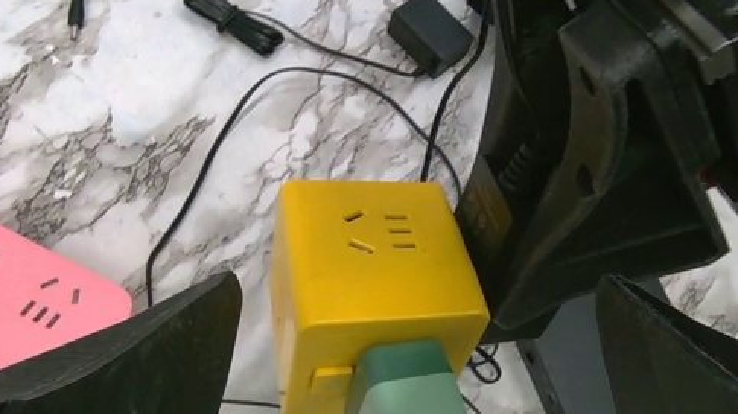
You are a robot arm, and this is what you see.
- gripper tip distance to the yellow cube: 3.4 cm
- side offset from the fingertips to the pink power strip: left by 18.8 cm
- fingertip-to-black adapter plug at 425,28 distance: 28.7 cm
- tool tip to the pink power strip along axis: 6.3 cm
